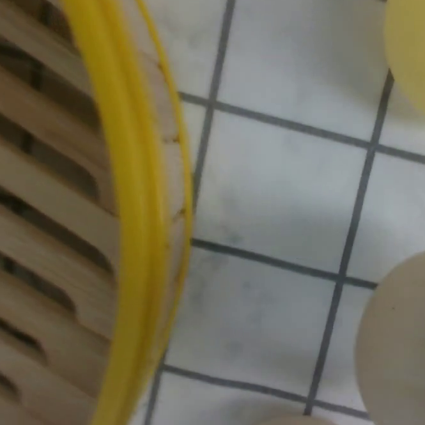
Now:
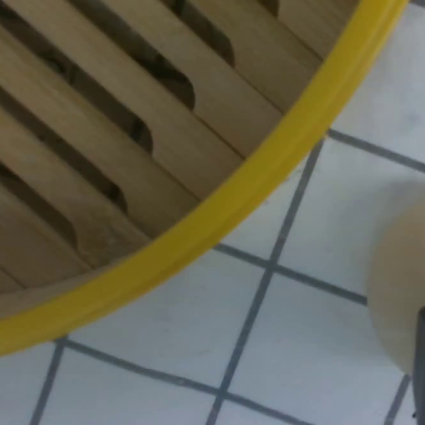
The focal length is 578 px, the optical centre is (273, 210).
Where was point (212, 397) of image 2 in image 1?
out of view
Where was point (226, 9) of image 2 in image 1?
[28, 318]
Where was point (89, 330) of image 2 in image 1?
out of view
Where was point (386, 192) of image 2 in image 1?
[219, 414]
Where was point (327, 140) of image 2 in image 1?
[159, 375]
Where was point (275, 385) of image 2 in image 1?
out of view
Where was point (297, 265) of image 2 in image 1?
out of view
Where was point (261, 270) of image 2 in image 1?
out of view
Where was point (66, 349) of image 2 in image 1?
out of view
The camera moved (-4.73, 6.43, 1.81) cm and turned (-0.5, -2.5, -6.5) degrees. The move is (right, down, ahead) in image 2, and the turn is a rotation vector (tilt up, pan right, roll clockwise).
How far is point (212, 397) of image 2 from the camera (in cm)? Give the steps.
In image 1: out of view, so can't triangulate
Estimated depth: about 16.8 cm
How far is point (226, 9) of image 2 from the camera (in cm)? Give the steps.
In image 1: (28, 318)
Lens distortion: small
With the camera's turn undone = (28, 318) rotated by (0.5, 2.5, 6.5) degrees = (47, 284)
Parallax in y = 284 - 9 = 275 px
Pixels from centre = 284 - 210 = 74 px
Depth = (focal length * move down - pixels from centre * move ahead) / parallax = (578 * 6.43 - 74 * 1.81) / 275 = (3716.54 - 133.94) / 275 = 3582.6 / 275 = 13.0 cm
